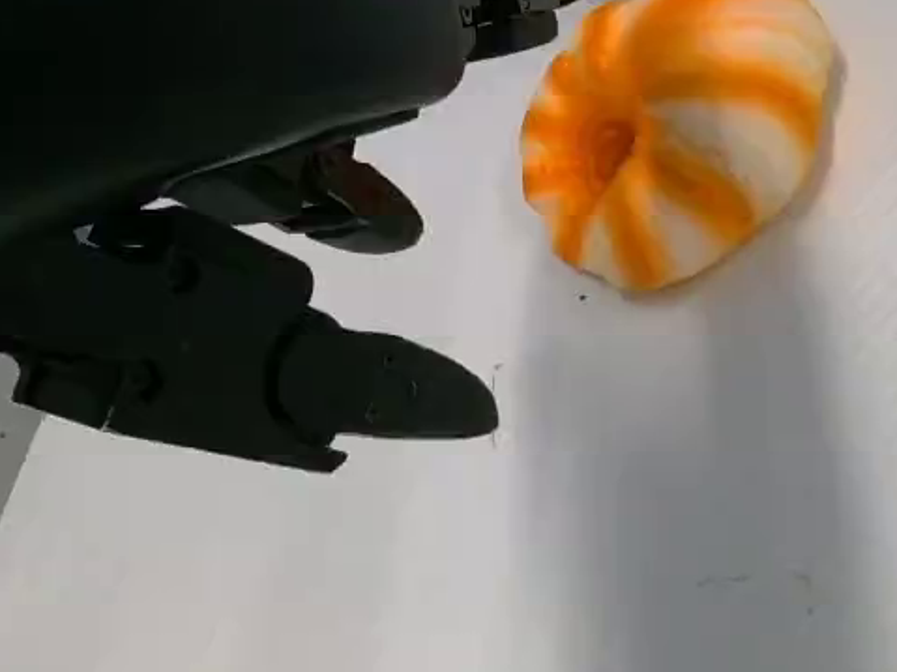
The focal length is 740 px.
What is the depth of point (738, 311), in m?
0.213
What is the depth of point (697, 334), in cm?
21.7
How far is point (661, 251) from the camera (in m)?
0.216
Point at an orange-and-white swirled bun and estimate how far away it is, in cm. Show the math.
Location: (673, 133)
Endpoints: (530, 203), (832, 41)
Span in the image = √((832 - 530)² + (203 - 41)²) = 343 px
Physical span ≈ 10.5 cm
Distance from the camera = focal length · physical span / span in the image = 740 · 10.5 / 343 = 22.7 cm
